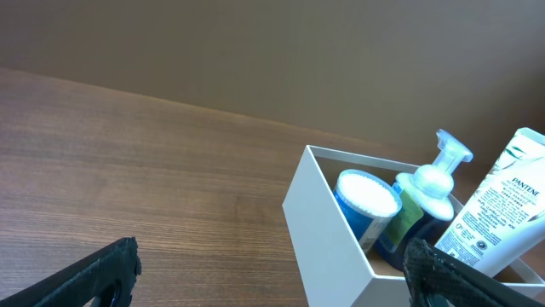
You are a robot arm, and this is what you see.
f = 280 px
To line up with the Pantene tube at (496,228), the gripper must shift right.
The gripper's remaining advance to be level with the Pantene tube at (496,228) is 11.9 centimetres.
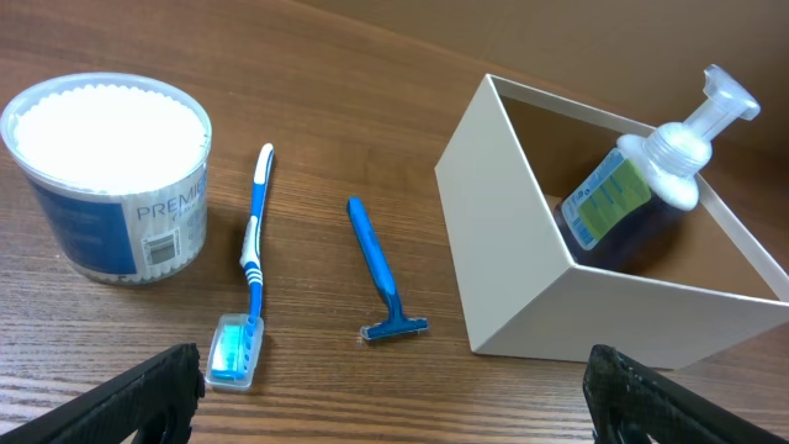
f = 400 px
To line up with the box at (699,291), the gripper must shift right.
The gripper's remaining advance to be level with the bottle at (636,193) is 21.5 centimetres.
